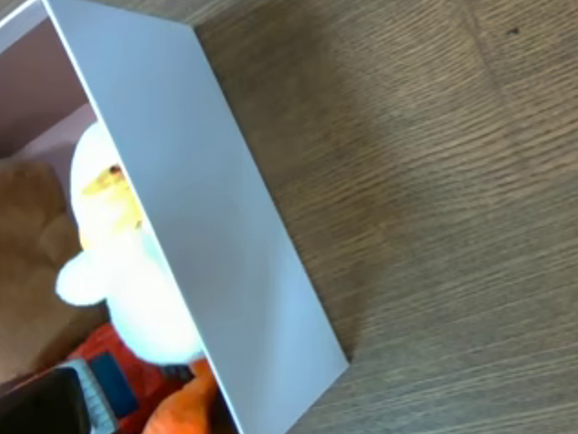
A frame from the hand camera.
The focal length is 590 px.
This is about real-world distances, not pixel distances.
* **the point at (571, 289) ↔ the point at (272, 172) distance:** 15.3 cm
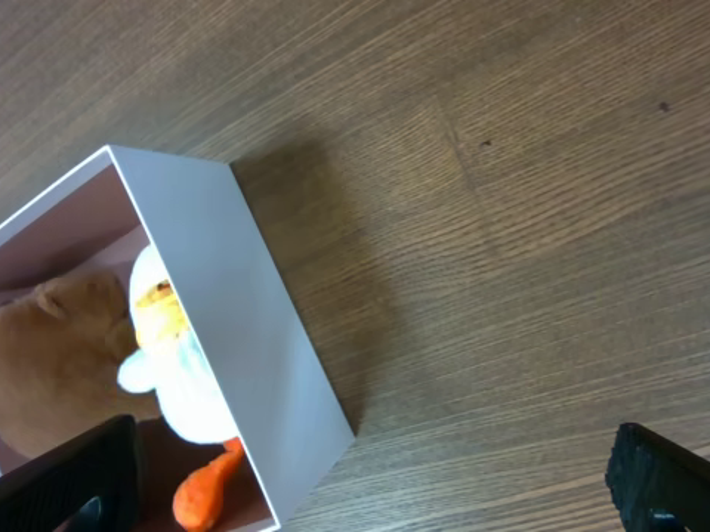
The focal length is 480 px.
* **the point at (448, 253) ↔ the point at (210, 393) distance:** 14.6 cm
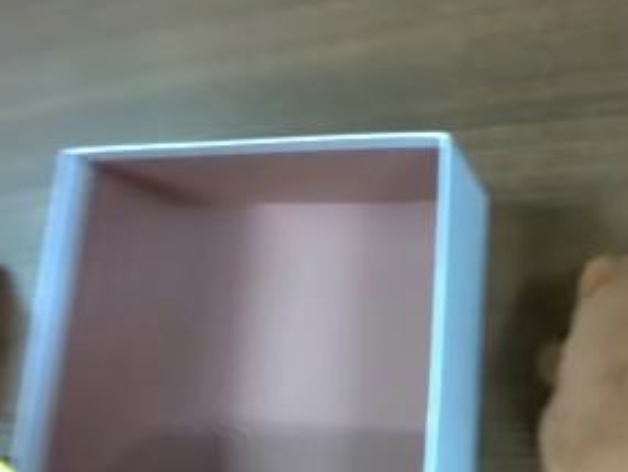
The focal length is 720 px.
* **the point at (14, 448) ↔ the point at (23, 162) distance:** 18.3 cm
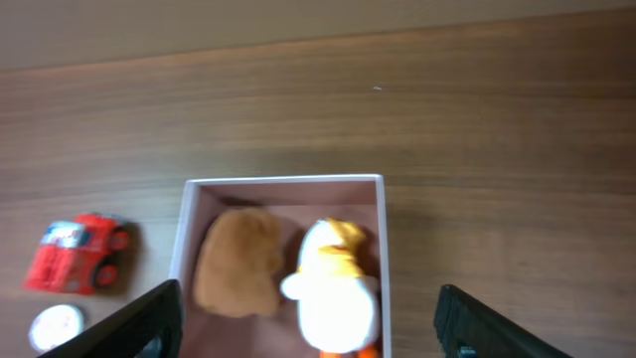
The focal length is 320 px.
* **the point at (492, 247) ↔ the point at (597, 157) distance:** 16.4 cm
